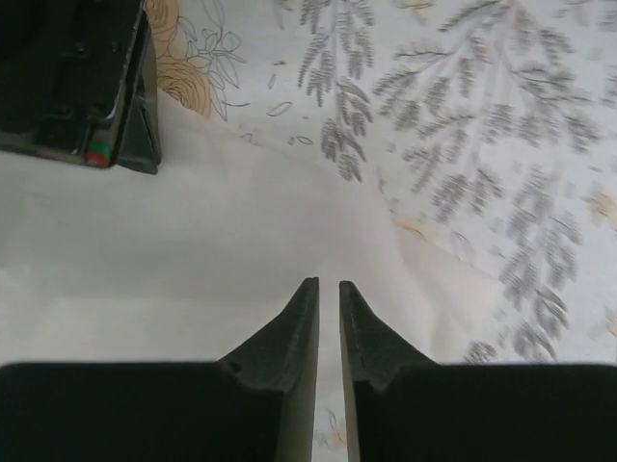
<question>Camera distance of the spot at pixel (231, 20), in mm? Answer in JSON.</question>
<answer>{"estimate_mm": 202}</answer>
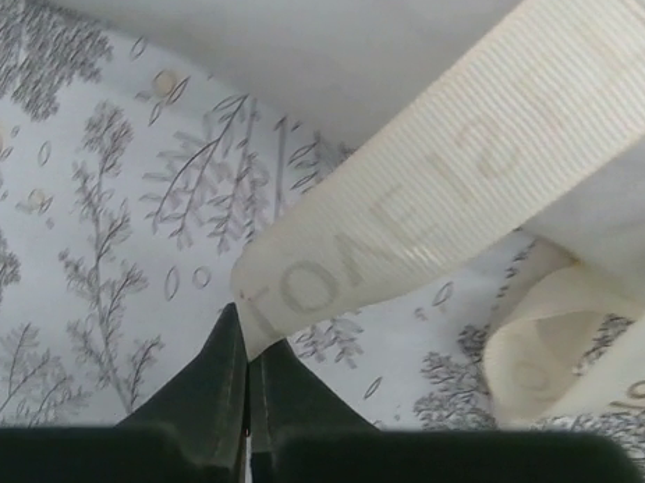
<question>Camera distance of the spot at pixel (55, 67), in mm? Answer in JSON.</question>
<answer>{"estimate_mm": 189}</answer>
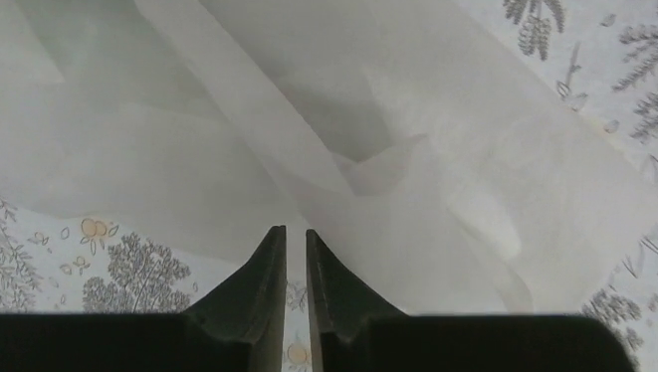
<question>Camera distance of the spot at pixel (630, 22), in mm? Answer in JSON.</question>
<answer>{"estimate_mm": 149}</answer>
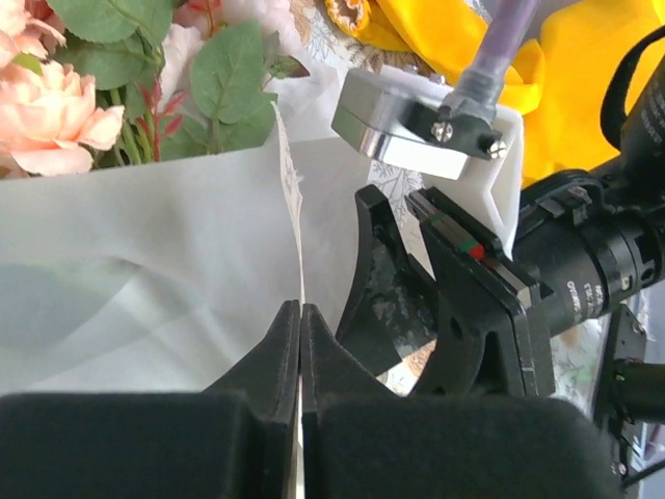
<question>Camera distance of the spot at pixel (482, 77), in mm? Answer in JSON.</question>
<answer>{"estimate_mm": 131}</answer>
